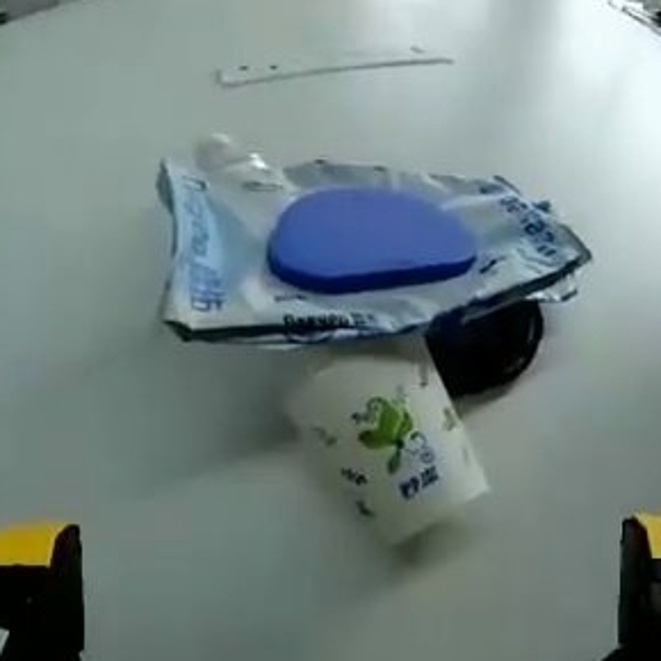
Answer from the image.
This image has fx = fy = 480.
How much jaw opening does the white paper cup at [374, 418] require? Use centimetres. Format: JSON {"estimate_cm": 6.2}
